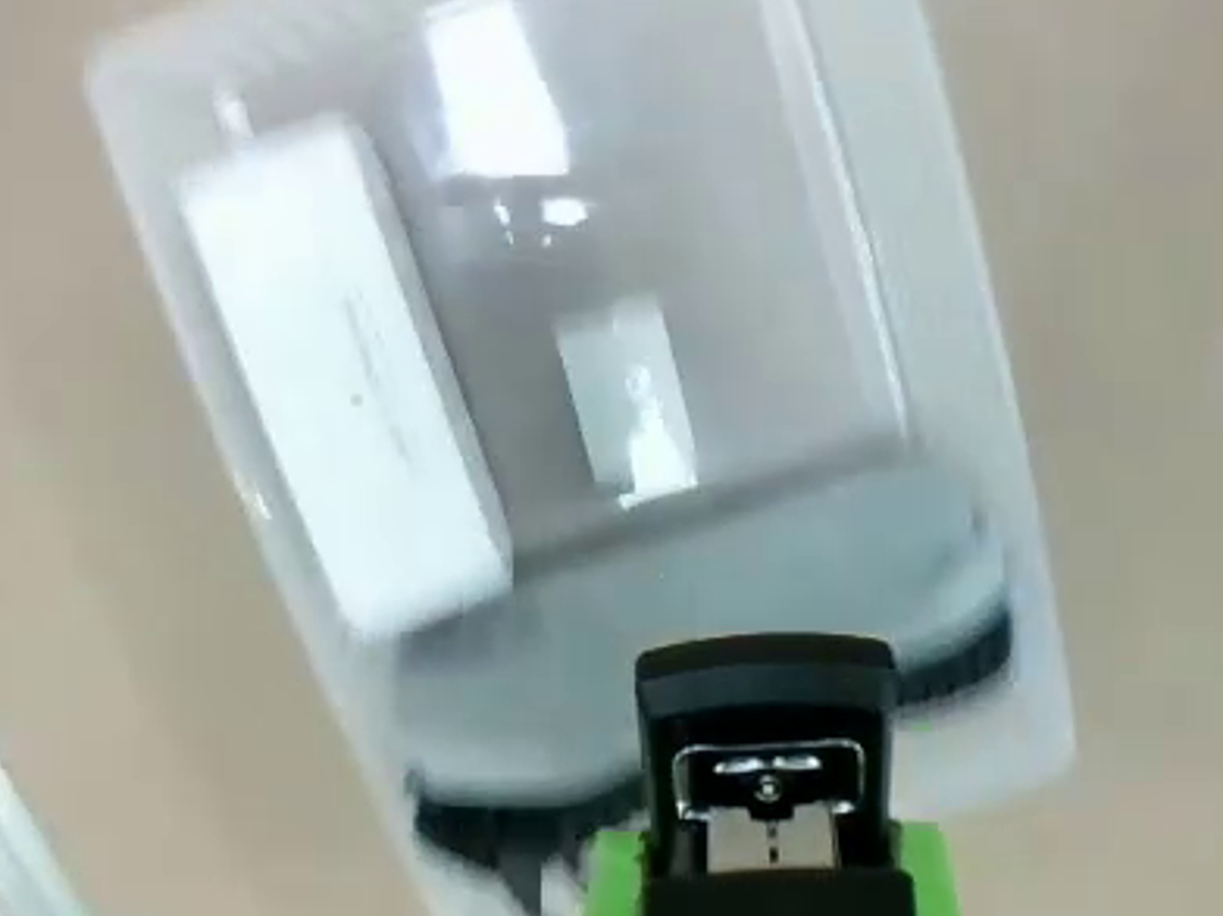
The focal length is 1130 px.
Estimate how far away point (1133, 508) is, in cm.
41.1
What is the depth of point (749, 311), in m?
0.366
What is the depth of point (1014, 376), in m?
0.387
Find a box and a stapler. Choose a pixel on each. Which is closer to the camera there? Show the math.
Box: pixel (342, 357), depth ≈ 27.8 cm
Stapler: pixel (767, 723), depth ≈ 14.0 cm
Comparison: 14.0 < 27.8
Closer: stapler
